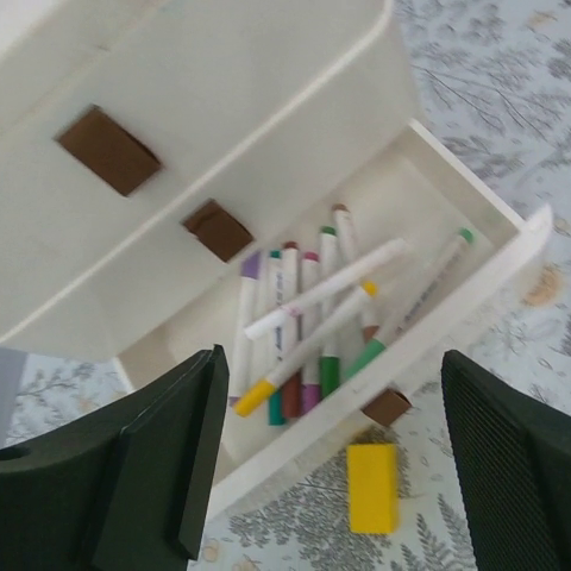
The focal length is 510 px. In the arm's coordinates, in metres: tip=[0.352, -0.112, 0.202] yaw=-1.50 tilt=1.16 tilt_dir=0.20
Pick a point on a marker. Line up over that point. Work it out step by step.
Marker: pixel (345, 312)
Spot straight below the gripper: (422, 398)
Gap right in the image: about -0.045 m
Gap up in the image: about 0.055 m
Image right, in the arm's axes = (cos(yaw), sin(yaw)) = (cos(-1.50), sin(-1.50)) = (0.071, -0.997)
Image up, in the arm's axes = (-sin(yaw), cos(yaw)) = (0.997, 0.071)
Move = gap right * image right + gap up * image up = -0.045 * (0.071, -0.997) + 0.055 * (0.997, 0.071) = (0.052, 0.049) m
Goal = tip + move = (0.352, -0.112) + (0.052, 0.049) = (0.404, -0.063) m
Distance to move = sqrt(0.052^2 + 0.049^2) = 0.071 m
Lined up already (within 0.02 m)? 0.071 >= 0.02, so no
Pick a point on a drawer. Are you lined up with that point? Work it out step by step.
Drawer: pixel (415, 196)
Spot straight below the gripper: (422, 398)
Gap right in the image: about 0.002 m
Gap up in the image: about 0.139 m
Image right, in the arm's axes = (cos(yaw), sin(yaw)) = (cos(-1.50), sin(-1.50)) = (0.071, -0.997)
Image up, in the arm's axes = (-sin(yaw), cos(yaw)) = (0.997, 0.071)
Move = gap right * image right + gap up * image up = 0.002 * (0.071, -0.997) + 0.139 * (0.997, 0.071) = (0.139, 0.008) m
Goal = tip + move = (0.352, -0.112) + (0.139, 0.008) = (0.491, -0.104) m
Distance to move = sqrt(0.139^2 + 0.008^2) = 0.139 m
Lined up (within 0.02 m)? 0.139 >= 0.02, so no
